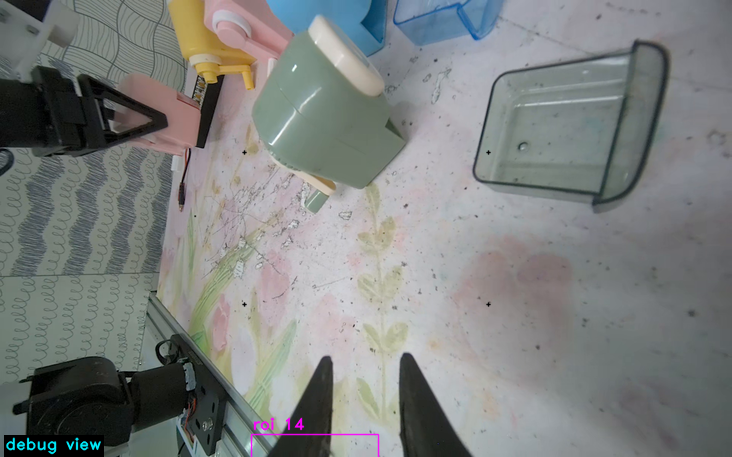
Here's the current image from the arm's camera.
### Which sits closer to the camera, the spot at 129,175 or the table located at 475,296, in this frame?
Closer: the table located at 475,296

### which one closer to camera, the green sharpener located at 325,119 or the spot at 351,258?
That's the green sharpener located at 325,119.

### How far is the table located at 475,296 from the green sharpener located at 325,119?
Looks like 12.3 centimetres.

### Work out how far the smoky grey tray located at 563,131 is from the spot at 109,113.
It comes to 42.4 centimetres.

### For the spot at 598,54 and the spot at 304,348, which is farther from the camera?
the spot at 304,348

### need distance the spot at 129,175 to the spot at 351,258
~58.1 centimetres

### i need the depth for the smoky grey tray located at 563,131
Somewhere near 12.6 centimetres.

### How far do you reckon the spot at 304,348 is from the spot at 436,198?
Close to 17.0 centimetres.

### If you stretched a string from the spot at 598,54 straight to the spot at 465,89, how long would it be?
Somewhere around 6.1 centimetres.

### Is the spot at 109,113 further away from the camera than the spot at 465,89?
yes

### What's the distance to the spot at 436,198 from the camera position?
About 16.5 centimetres.

